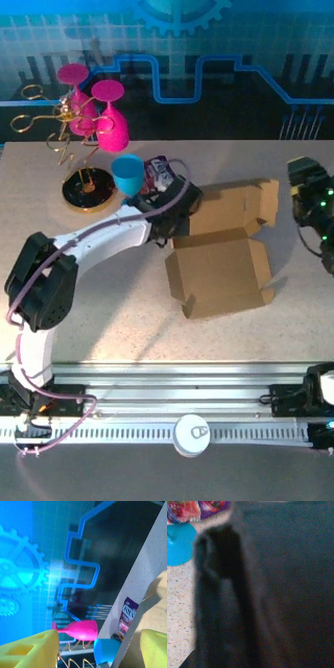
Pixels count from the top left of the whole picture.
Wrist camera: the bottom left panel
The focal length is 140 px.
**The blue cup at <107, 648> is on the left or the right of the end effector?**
With respect to the fingers, the blue cup at <107, 648> is located on the right.

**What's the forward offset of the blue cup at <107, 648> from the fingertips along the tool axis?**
To be level with the blue cup at <107, 648>, the gripper must still advance 24.0 cm.

